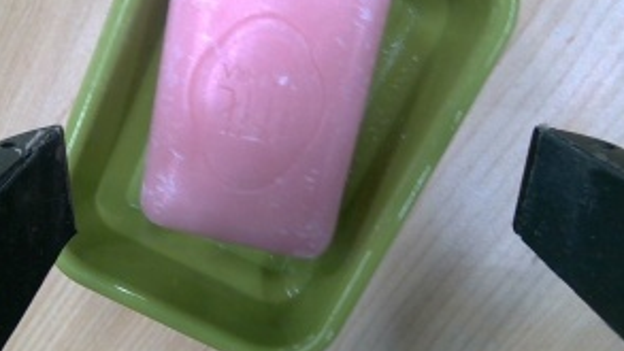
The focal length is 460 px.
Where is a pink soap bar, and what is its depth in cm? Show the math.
Location: (280, 5)
Edge pixels: (161, 73), (361, 115)
Size in pixels = √((361 - 161)² + (115 - 73)²) = 204 px
Physical size ≈ 4.9 cm
Depth = focal length · physical size / size in pixels = 460 · 4.9 / 204 = 11.0 cm
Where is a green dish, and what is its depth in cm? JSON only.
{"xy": [263, 303], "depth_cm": 14.6}
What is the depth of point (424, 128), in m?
0.115
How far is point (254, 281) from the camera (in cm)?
15.1
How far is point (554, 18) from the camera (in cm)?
13.7
